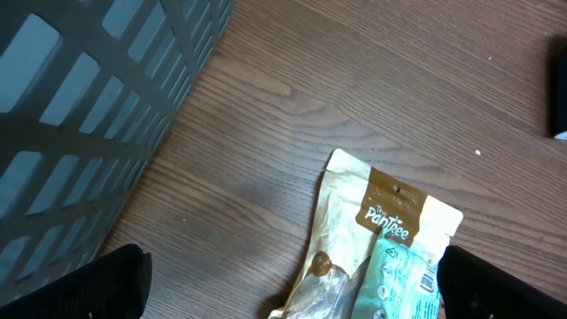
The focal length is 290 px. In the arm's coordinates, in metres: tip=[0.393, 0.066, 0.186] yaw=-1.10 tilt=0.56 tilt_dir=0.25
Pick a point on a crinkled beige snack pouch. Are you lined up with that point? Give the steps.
Crinkled beige snack pouch: at (367, 203)
Where the gripper would land: (257, 211)
Offset right in the image ≈ 0.106 m
Offset up in the image ≈ 0.009 m
Image right, in the arm's axes = (cos(yaw), sin(yaw)) = (cos(-1.10), sin(-1.10)) = (0.454, -0.891)
Image up, in the arm's axes = (-sin(yaw), cos(yaw)) = (0.891, 0.454)
Move = offset right * image right + offset up * image up = 0.106 * (0.454, -0.891) + 0.009 * (0.891, 0.454) = (0.056, -0.090) m
Target = tip + move = (0.393, 0.066) + (0.056, -0.090) = (0.449, -0.024) m
Length of the move = sqrt(0.056^2 + (-0.090)^2) = 0.106 m
Lined up (within 0.02 m)? 0.106 >= 0.02, so no
